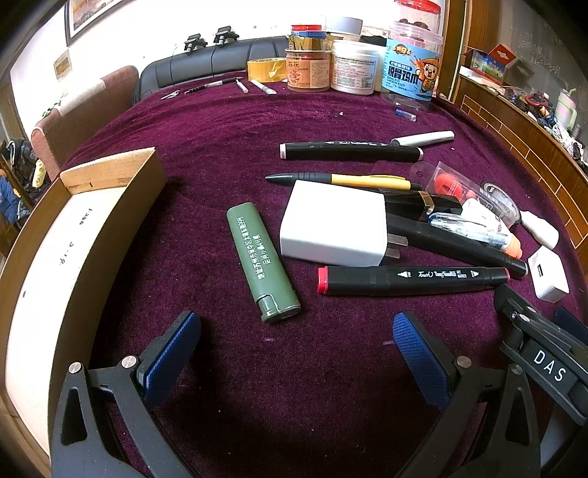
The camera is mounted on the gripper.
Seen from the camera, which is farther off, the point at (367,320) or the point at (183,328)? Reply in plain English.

That's the point at (367,320).

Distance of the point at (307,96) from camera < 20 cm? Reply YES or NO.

NO

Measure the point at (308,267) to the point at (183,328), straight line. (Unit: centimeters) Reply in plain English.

Around 7.6 cm.

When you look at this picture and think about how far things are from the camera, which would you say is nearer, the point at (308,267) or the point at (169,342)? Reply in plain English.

the point at (169,342)

